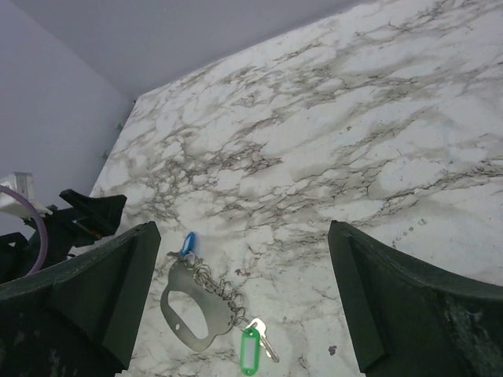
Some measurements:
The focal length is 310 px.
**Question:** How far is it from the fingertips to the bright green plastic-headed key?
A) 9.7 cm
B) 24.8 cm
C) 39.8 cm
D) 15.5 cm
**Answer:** B) 24.8 cm

